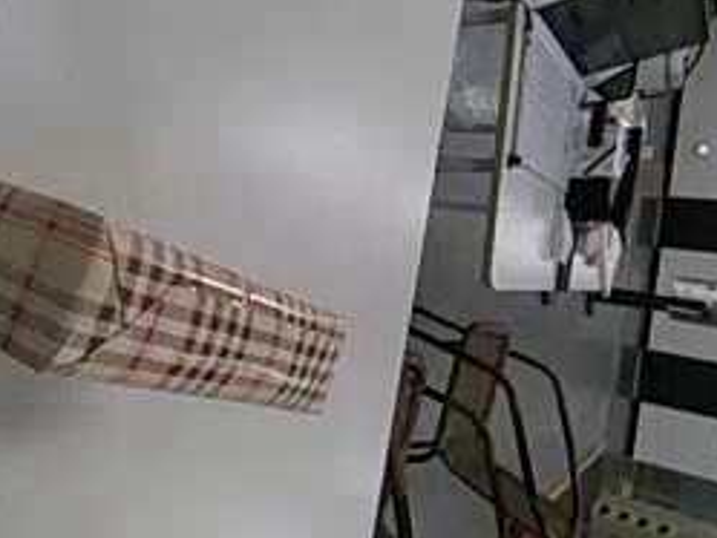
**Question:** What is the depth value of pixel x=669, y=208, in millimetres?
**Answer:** 9456 millimetres

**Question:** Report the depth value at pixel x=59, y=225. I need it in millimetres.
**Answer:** 113 millimetres

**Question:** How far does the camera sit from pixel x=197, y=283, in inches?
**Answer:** 5.1 inches

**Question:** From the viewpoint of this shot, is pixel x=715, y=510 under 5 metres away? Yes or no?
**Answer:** no

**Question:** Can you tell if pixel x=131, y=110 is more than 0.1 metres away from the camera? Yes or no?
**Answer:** yes

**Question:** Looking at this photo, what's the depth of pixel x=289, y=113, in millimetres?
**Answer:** 328 millimetres

